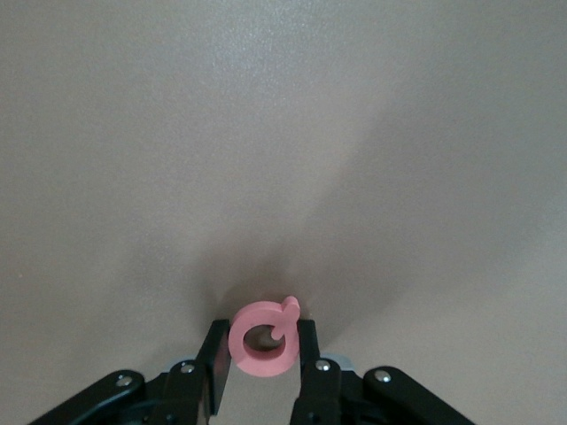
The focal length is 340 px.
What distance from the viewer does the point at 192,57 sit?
140 mm

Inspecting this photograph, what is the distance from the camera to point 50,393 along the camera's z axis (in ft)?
0.53

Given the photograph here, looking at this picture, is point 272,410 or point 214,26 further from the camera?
point 272,410

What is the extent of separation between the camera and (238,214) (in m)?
0.15

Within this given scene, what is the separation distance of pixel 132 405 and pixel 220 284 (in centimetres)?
6.1

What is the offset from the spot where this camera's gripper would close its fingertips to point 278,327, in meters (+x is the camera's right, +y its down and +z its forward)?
(0.008, -0.011, -0.016)

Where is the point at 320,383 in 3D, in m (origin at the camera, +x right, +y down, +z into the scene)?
(0.011, 0.053, 0.105)

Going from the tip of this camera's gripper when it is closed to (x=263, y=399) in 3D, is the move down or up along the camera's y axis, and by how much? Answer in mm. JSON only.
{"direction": "down", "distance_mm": 31}

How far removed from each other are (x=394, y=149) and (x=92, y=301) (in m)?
0.15

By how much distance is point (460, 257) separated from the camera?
159 mm

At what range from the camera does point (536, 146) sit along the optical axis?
0.15 meters

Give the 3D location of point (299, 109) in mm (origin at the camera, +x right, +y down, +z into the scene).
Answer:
(6, -44, 145)

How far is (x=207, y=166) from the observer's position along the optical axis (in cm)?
14.7

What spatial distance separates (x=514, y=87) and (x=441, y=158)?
43 mm

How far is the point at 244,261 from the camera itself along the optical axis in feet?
0.51

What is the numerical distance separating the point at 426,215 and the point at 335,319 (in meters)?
0.06

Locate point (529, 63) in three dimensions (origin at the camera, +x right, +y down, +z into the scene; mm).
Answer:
(105, -65, 146)

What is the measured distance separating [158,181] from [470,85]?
14.1cm

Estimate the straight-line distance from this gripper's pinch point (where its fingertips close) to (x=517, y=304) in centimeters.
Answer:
12.4

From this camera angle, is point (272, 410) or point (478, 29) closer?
point (478, 29)

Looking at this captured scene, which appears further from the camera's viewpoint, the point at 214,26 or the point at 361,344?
the point at 361,344

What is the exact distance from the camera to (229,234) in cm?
15.2

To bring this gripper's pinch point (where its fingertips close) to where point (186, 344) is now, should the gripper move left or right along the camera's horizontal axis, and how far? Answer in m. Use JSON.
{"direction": "left", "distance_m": 0.036}

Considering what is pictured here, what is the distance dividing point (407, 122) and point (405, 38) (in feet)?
0.11

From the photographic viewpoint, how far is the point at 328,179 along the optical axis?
150 millimetres
